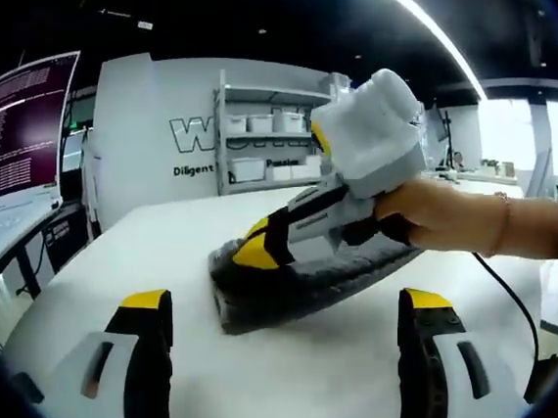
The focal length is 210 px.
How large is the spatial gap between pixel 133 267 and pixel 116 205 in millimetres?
2489

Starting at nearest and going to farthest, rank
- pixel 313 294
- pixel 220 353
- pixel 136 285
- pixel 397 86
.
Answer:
pixel 397 86
pixel 220 353
pixel 313 294
pixel 136 285

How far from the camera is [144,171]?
2.175m

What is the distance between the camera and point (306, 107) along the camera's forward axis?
10.034 ft

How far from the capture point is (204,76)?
2302 mm

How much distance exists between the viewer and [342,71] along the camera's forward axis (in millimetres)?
3124

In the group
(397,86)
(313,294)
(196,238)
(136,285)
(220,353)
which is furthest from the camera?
(196,238)

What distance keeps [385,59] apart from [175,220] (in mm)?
3904

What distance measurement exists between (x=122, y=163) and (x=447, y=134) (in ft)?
12.211

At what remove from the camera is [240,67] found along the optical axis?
8.194 ft

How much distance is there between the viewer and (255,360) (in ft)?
0.423

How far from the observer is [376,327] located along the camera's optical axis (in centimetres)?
14.8

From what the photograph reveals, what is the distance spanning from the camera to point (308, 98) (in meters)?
2.560

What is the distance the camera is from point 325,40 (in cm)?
217.2

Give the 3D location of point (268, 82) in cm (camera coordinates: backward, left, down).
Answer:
(-271.9, 16.5, -189.8)

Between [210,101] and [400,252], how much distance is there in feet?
9.368

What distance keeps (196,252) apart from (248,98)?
102.47 inches

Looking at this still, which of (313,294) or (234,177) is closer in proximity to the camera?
(313,294)

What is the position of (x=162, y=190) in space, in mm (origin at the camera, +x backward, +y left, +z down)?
(-2335, 1486, -225)

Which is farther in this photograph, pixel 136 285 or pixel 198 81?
pixel 198 81

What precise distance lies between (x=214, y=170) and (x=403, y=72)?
157.27 inches

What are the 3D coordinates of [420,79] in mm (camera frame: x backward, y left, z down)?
(-3058, -3064, -2780)

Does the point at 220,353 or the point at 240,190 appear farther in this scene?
the point at 240,190
